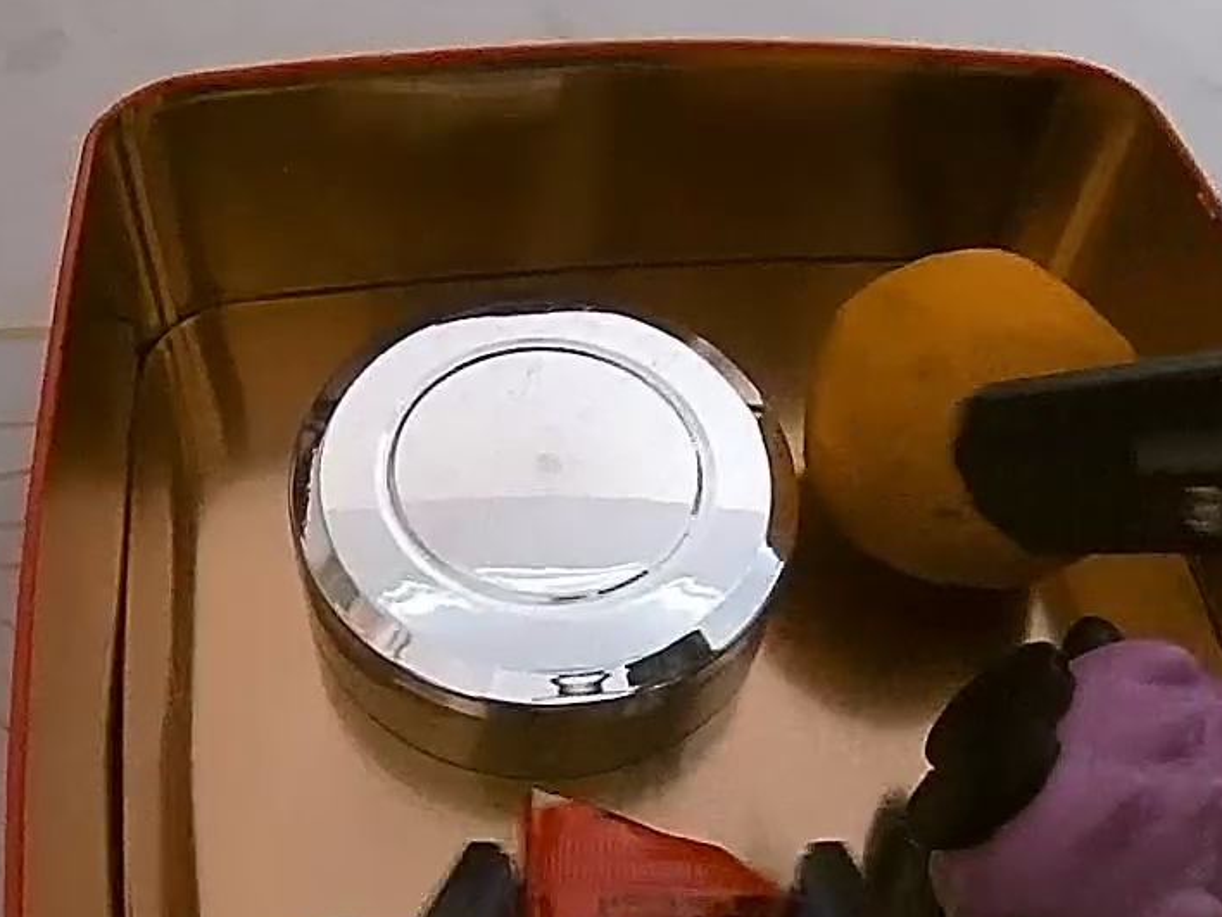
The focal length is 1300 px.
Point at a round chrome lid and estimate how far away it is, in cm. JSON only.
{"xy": [541, 510], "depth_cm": 18.5}
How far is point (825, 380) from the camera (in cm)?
19.3
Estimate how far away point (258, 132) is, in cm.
19.4
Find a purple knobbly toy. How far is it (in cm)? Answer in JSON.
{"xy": [1105, 790], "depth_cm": 14.7}
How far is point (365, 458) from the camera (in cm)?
18.7
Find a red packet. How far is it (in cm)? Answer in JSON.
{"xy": [636, 914], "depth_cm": 14.6}
